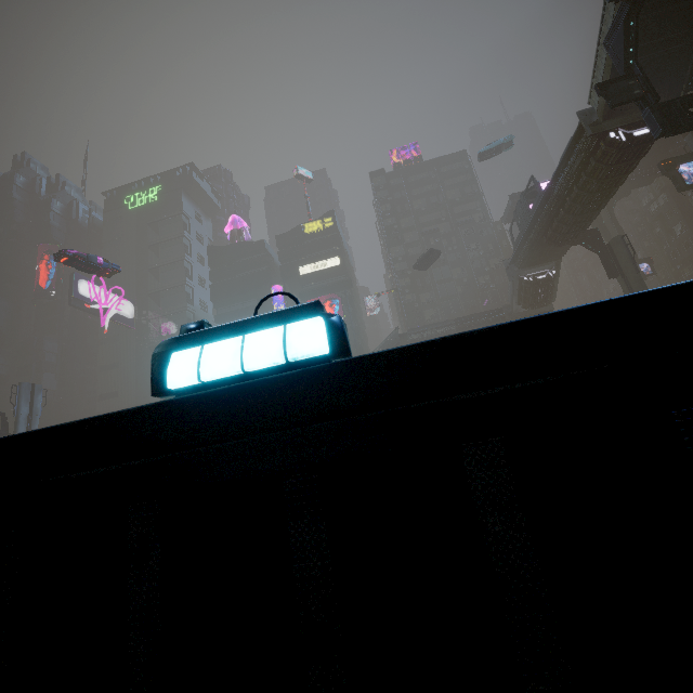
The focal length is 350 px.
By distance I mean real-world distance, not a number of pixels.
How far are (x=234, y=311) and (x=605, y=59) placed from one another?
58.2 meters

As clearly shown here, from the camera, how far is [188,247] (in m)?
78.2

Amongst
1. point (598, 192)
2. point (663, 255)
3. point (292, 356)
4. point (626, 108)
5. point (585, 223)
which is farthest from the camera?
point (663, 255)

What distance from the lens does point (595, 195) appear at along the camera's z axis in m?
24.9

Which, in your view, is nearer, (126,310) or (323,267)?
(323,267)

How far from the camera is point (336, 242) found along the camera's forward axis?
206 feet

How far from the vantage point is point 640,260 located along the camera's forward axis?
1790 inches

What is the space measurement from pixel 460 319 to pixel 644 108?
95.6ft

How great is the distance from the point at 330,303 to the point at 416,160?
33531 mm

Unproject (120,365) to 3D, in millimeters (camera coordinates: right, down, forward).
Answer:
(-46057, 3866, 70688)

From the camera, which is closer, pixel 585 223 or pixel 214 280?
pixel 585 223

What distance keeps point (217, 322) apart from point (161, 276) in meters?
21.8

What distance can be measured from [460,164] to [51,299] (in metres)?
90.3

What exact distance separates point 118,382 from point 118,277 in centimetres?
2414

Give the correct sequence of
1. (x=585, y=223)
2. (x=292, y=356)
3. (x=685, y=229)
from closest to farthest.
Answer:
1. (x=292, y=356)
2. (x=585, y=223)
3. (x=685, y=229)

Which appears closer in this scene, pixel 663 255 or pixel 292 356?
pixel 292 356

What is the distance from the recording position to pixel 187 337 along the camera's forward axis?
232cm

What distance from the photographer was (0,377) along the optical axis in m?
73.6

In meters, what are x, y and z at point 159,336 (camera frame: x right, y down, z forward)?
(-38.07, -2.10, 70.62)

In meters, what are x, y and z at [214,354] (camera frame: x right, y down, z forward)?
(-0.84, 0.05, 2.20)

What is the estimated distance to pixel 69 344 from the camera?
245 feet

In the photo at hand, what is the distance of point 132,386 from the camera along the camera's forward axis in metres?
68.9

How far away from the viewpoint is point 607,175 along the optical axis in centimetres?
2309
